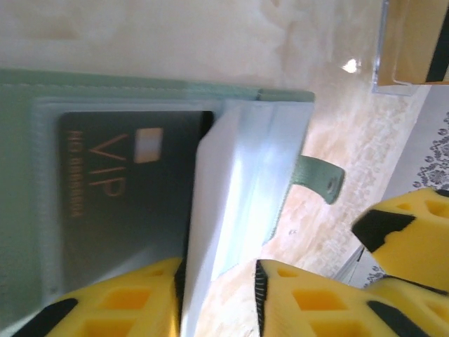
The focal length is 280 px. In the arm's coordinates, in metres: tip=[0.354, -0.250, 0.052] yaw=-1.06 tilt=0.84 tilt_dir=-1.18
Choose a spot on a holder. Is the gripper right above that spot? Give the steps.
Holder: pixel (21, 176)
Spot straight below the gripper: (169, 232)
Gap right in the image ≈ -0.038 m
Gap up in the image ≈ 0.043 m
Image right, in the arm's axes = (cos(yaw), sin(yaw)) = (cos(-1.06), sin(-1.06)) = (0.489, -0.872)
Image up, in the arm's axes = (-sin(yaw), cos(yaw)) = (0.872, 0.489)
Move = gap right × image right + gap up × image up = -0.038 × (0.489, -0.872) + 0.043 × (0.872, 0.489) = (0.019, 0.054) m
Goal = tip + move = (0.354, -0.250) + (0.019, 0.054) = (0.373, -0.196) m
Length of the move = √(0.019² + 0.054²) = 0.057 m
Lined up (within 0.02 m)? 0.057 ≥ 0.02, so no
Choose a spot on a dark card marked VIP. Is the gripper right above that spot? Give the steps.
Dark card marked VIP: pixel (120, 203)
Spot straight below the gripper: (169, 232)
Gap right in the image ≈ -0.017 m
Gap up in the image ≈ 0.023 m
Image right, in the arm's axes = (cos(yaw), sin(yaw)) = (cos(-1.06), sin(-1.06)) = (0.489, -0.872)
Image up, in the arm's axes = (-sin(yaw), cos(yaw)) = (0.872, 0.489)
Move = gap right × image right + gap up × image up = -0.017 × (0.489, -0.872) + 0.023 × (0.872, 0.489) = (0.012, 0.026) m
Goal = tip + move = (0.354, -0.250) + (0.012, 0.026) = (0.366, -0.224) m
Length of the move = √(0.012² + 0.026²) = 0.029 m
Lined up (within 0.02 m)? 0.029 ≥ 0.02, so no
